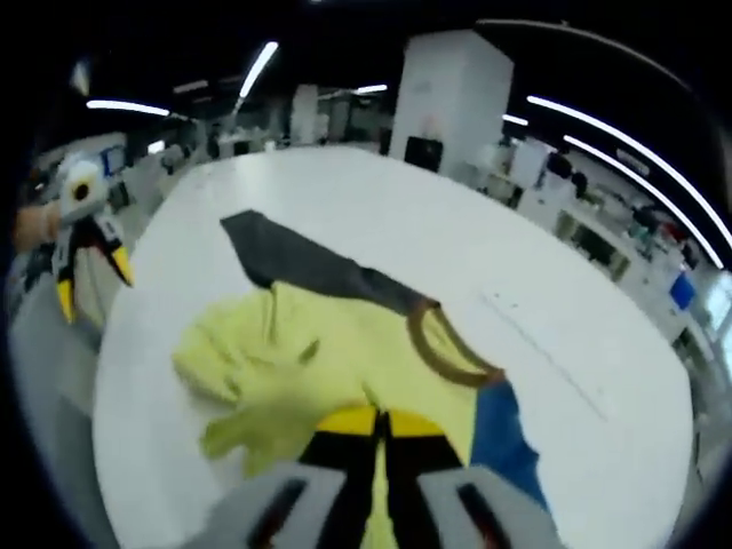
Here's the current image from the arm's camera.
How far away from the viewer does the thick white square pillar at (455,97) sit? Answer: The z-distance from the camera to the thick white square pillar at (455,97) is 182.7 centimeters.
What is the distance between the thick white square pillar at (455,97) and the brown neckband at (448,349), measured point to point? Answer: The distance of the thick white square pillar at (455,97) from the brown neckband at (448,349) is about 279.8 centimeters.
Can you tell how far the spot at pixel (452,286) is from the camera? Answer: The spot at pixel (452,286) has a depth from the camera of 34.7 centimeters.
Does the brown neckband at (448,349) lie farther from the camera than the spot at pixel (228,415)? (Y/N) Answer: Y
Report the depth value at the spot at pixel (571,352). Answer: The camera sees the spot at pixel (571,352) at a depth of 26.2 centimeters.
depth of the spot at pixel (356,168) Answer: Looking through the camera, the spot at pixel (356,168) is about 89.9 centimeters away.
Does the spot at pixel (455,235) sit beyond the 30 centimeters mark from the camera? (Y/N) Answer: Y
